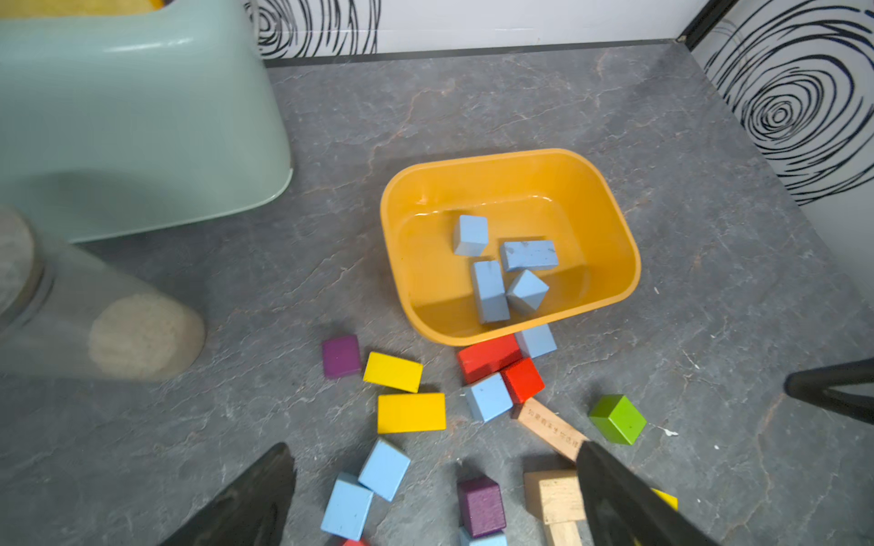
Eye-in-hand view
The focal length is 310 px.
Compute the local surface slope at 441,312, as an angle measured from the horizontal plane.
about 1°
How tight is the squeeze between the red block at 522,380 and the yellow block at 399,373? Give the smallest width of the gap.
about 7 cm
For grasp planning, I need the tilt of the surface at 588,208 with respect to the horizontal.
about 82°
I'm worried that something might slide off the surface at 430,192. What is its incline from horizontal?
about 83°
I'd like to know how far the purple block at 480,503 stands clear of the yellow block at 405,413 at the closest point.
about 4 cm
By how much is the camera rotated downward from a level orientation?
about 66°
